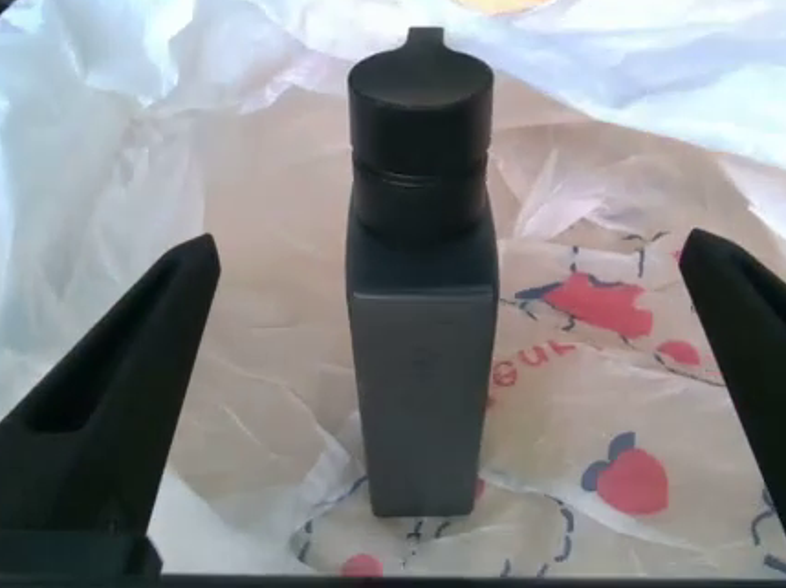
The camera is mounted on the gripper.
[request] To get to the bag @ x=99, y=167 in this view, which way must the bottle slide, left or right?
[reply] left
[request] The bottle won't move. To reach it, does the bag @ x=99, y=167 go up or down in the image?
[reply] down
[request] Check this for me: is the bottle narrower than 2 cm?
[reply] no
